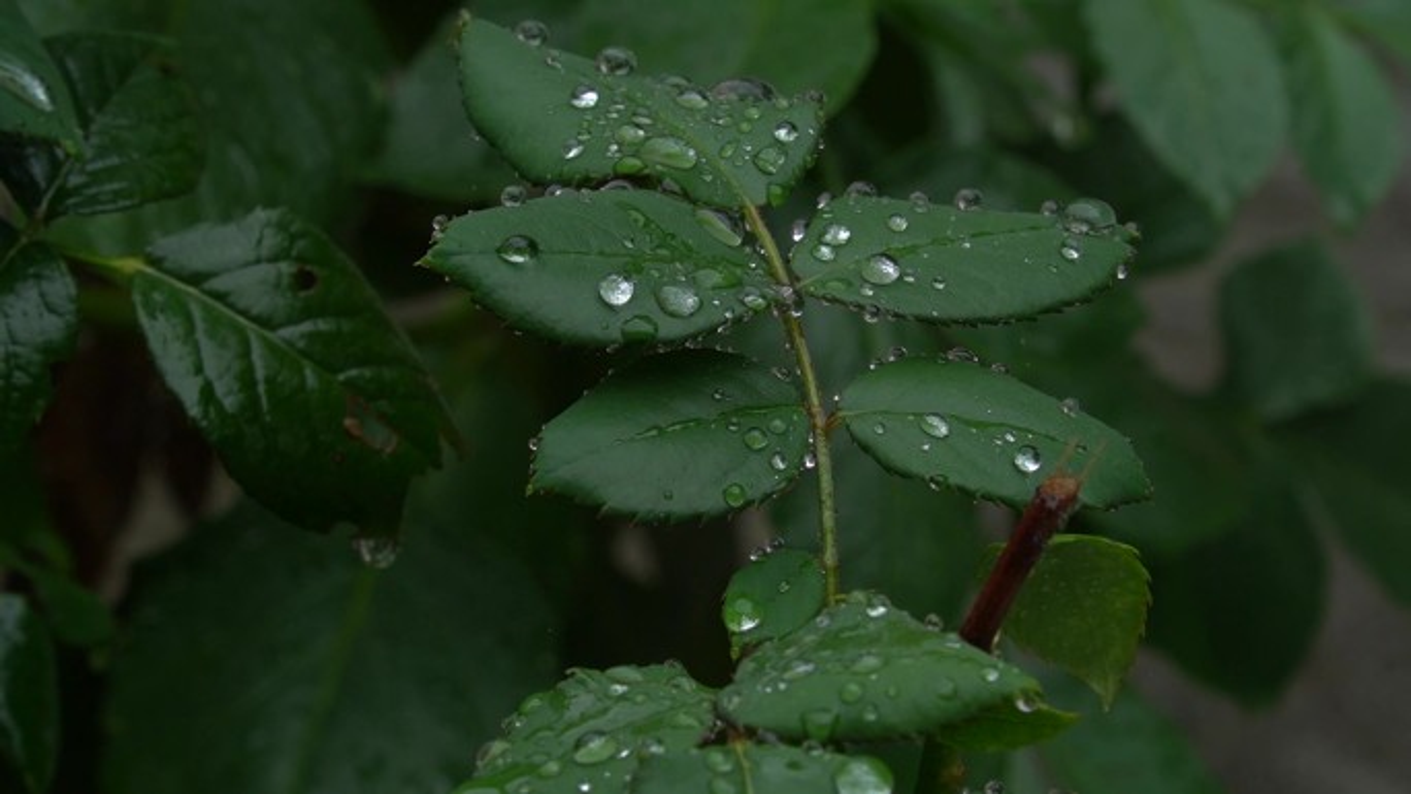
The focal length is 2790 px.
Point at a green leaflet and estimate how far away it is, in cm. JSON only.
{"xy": [630, 120], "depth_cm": 27.5}
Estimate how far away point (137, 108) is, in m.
0.293
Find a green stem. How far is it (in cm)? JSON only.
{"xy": [811, 409], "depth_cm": 26.2}
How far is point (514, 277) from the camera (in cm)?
24.9
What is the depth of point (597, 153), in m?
0.269
